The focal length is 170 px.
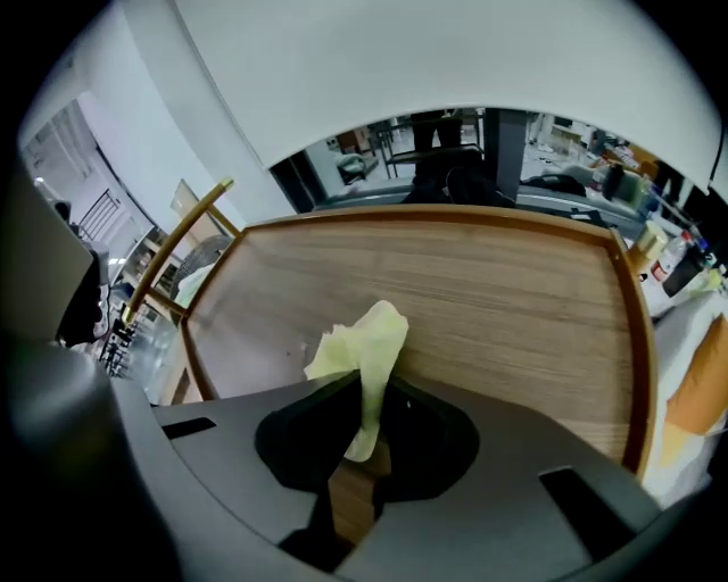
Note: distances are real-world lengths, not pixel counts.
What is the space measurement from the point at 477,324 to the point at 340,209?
20.8 cm

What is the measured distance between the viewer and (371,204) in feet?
2.341

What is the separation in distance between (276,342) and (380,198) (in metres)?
0.732

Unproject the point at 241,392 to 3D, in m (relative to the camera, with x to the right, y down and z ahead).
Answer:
(-0.129, 0.103, 0.131)

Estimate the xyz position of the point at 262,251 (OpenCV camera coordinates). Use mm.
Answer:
(-194, -66, 272)

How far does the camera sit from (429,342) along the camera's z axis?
0.353 feet

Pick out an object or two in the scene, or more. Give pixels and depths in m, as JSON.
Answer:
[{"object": "cloth", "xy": [365, 340], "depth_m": 0.115}]

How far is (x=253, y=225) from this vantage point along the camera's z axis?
34.4 centimetres

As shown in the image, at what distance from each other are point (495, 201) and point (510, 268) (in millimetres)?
442

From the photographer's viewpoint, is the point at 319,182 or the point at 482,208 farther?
the point at 319,182

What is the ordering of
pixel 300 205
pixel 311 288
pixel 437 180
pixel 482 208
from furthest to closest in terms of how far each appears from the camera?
pixel 300 205
pixel 437 180
pixel 311 288
pixel 482 208

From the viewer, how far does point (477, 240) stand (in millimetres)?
134

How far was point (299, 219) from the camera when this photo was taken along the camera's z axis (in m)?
0.259

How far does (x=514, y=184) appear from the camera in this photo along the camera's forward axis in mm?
371

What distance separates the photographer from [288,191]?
72.4 cm

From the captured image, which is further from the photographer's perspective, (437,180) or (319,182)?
(319,182)

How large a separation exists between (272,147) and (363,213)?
64.3cm

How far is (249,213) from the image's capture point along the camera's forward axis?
59.5 centimetres
